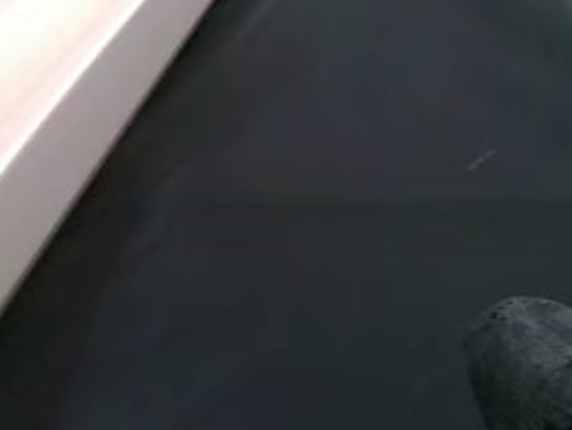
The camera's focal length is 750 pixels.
[request] Does the spot at pixel (539, 341) appear closer to the camera than the spot at pixel (54, 123) in this picture?
[reply] yes
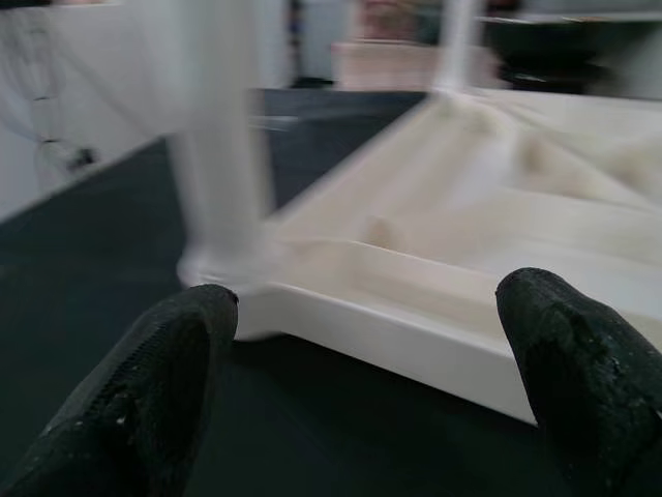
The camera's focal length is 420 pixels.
[request] Does the spot at pixel (228, 293) appear closer to the camera than the spot at pixel (544, 321) in this picture?
[reply] no
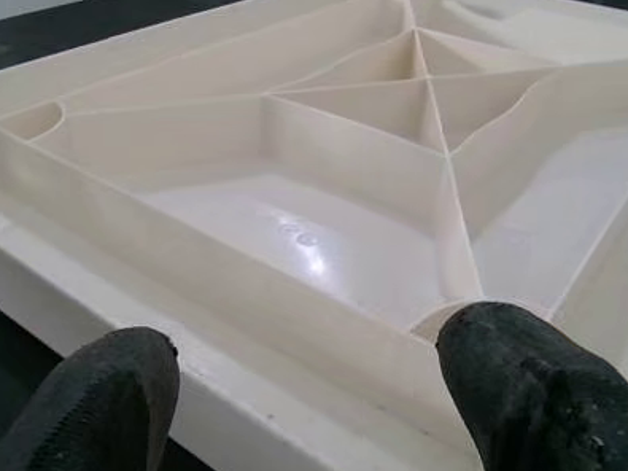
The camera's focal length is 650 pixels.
[request] Does the spot at pixel (527, 319) appear closer to the camera than the spot at pixel (407, 284) in this picture?
[reply] yes
